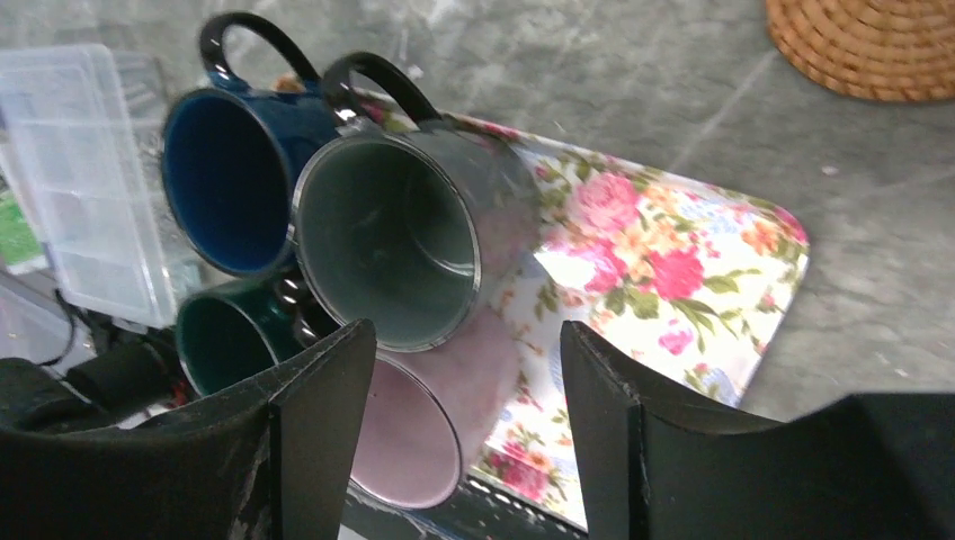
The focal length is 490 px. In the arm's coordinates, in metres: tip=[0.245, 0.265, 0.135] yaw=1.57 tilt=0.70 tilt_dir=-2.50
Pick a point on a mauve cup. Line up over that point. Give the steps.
Mauve cup: at (443, 388)
Where the gripper would land: (583, 235)
Gap right in the picture ~ -0.039 m
Gap up in the picture ~ -0.058 m
Picture right, in the arm's axes = (cos(yaw), sin(yaw)) = (cos(1.57), sin(1.57)) = (0.001, 1.000)
Picture up, in the arm's axes = (-sin(yaw), cos(yaw)) = (-1.000, 0.001)
Move = gap right * picture right + gap up * picture up = -0.039 * (0.001, 1.000) + (-0.058) * (-1.000, 0.001) = (0.058, -0.039) m
Target = tip + move = (0.245, 0.265) + (0.058, -0.039) = (0.303, 0.226) m
Distance to move = sqrt(0.058**2 + (-0.039)**2) = 0.070 m
Lined up already (within 0.02 m)? 0.070 >= 0.02, so no
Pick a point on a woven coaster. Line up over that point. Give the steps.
Woven coaster: at (869, 47)
Where the gripper would land: (583, 235)
Gap right in the picture ~ 0.104 m
Gap up in the picture ~ 0.084 m
Picture right, in the arm's axes = (cos(yaw), sin(yaw)) = (cos(1.57), sin(1.57)) = (0.001, 1.000)
Picture up, in the arm's axes = (-sin(yaw), cos(yaw)) = (-1.000, 0.001)
Move = gap right * picture right + gap up * picture up = 0.104 * (0.001, 1.000) + 0.084 * (-1.000, 0.001) = (-0.084, 0.104) m
Target = tip + move = (0.245, 0.265) + (-0.084, 0.104) = (0.161, 0.369) m
Distance to move = sqrt((-0.084)**2 + 0.104**2) = 0.134 m
Lined up already (within 0.02 m)? 0.134 >= 0.02, so no
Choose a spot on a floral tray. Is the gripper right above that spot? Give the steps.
Floral tray: at (671, 258)
Where the gripper would land: (583, 235)
Gap right in the picture ~ 0.044 m
Gap up in the picture ~ -0.006 m
Picture right, in the arm's axes = (cos(yaw), sin(yaw)) = (cos(1.57), sin(1.57)) = (0.001, 1.000)
Picture up, in the arm's axes = (-sin(yaw), cos(yaw)) = (-1.000, 0.001)
Move = gap right * picture right + gap up * picture up = 0.044 * (0.001, 1.000) + (-0.006) * (-1.000, 0.001) = (0.006, 0.044) m
Target = tip + move = (0.245, 0.265) + (0.006, 0.044) = (0.251, 0.309) m
Distance to move = sqrt(0.006**2 + 0.044**2) = 0.044 m
Lined up (within 0.02 m)? 0.044 >= 0.02, so no
